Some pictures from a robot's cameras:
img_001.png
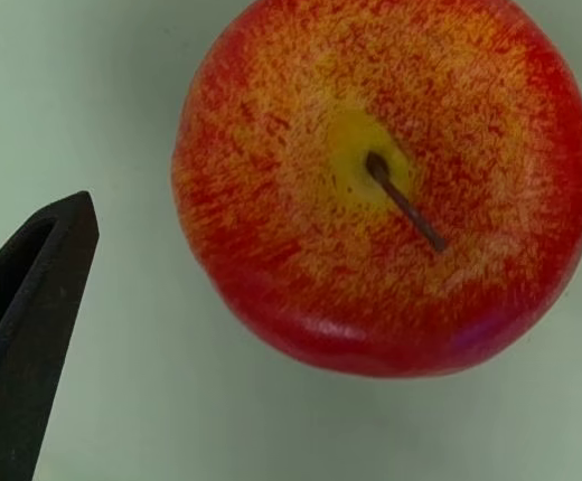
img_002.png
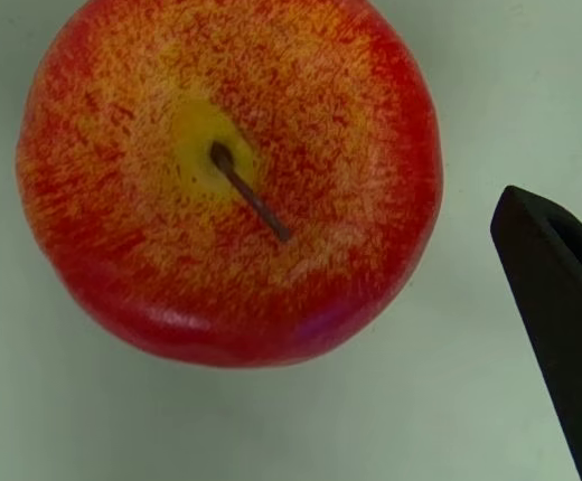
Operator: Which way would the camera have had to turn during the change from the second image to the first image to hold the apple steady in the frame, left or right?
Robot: right
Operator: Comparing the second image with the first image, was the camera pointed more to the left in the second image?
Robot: no
